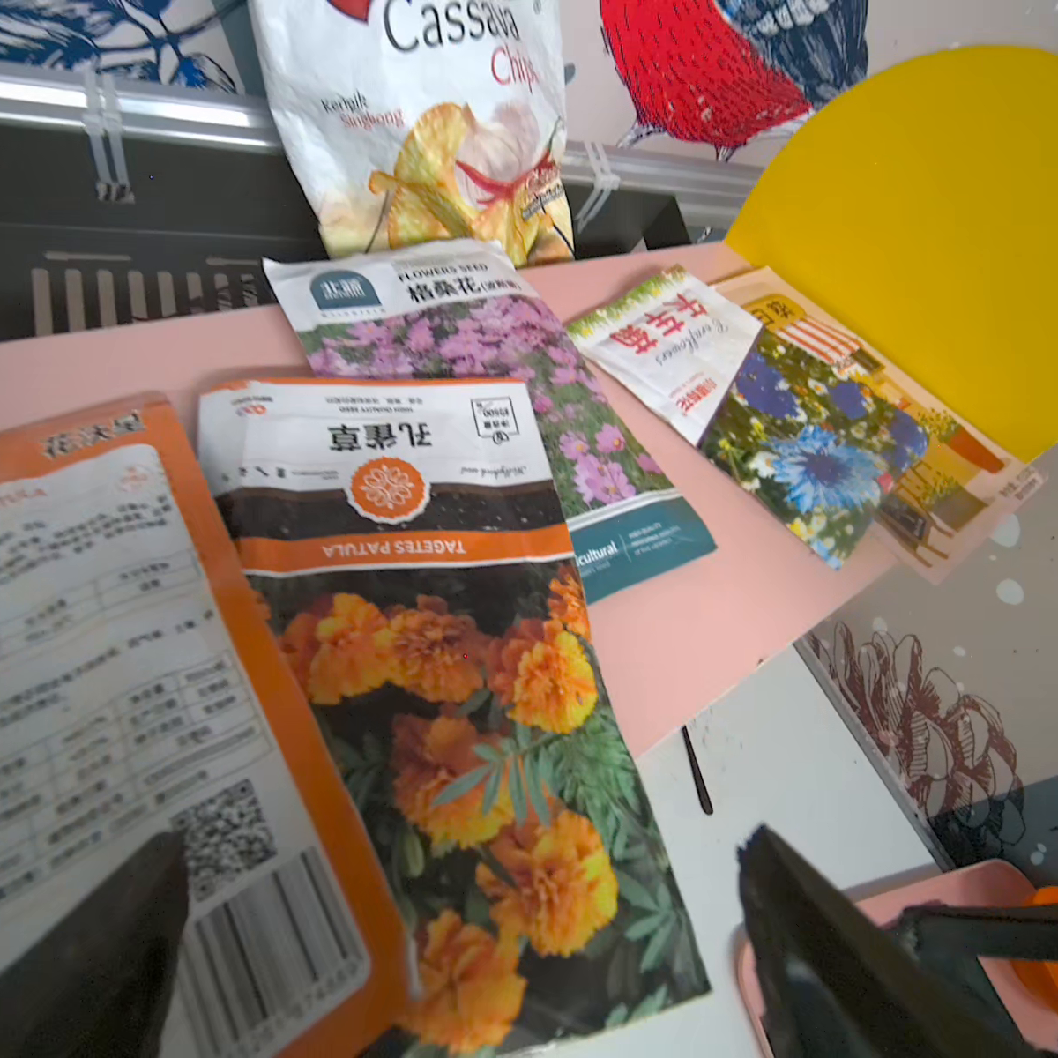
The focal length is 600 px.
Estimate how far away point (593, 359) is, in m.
0.264
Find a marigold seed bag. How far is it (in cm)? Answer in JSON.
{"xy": [390, 509], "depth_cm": 17.5}
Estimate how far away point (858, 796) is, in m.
0.645
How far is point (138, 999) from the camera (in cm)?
8.2
